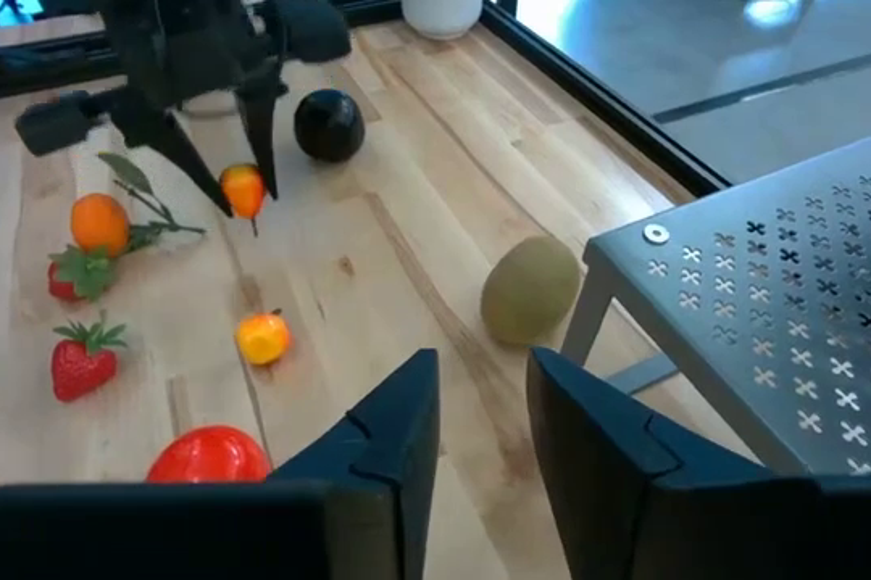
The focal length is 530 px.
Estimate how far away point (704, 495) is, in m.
0.049
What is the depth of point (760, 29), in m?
2.555
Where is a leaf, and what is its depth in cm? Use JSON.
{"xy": [128, 173], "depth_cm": 36.8}
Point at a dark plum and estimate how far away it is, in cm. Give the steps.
Location: (328, 124)
Opposite edges: (329, 89), (329, 161)
Size in pixels = 161 - 89 = 72 px
Real size ~ 5.7 cm
Depth = focal length * real size / size in pixels = 530 * 5.7 / 72 = 42.0 cm
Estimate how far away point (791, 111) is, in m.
2.066
